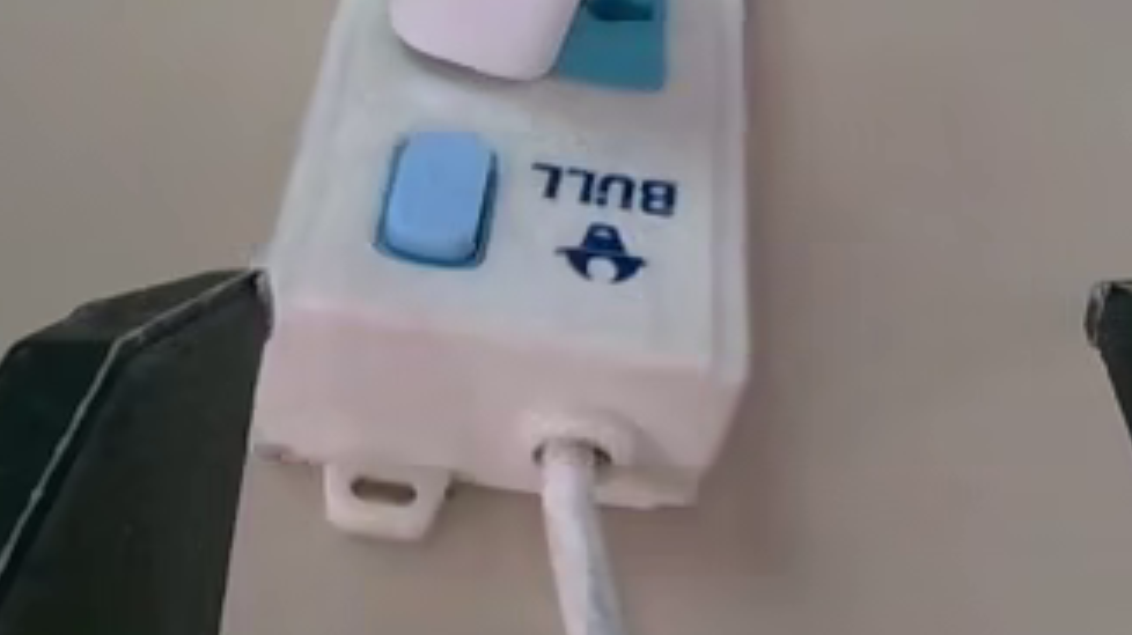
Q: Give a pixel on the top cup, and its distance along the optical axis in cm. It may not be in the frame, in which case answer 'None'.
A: None
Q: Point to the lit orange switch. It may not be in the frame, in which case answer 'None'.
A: None
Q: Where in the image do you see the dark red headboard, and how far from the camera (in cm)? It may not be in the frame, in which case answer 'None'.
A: None
Q: Say the depth of the switch. It may not be in the frame, in which case answer 'None'.
A: ~17 centimetres
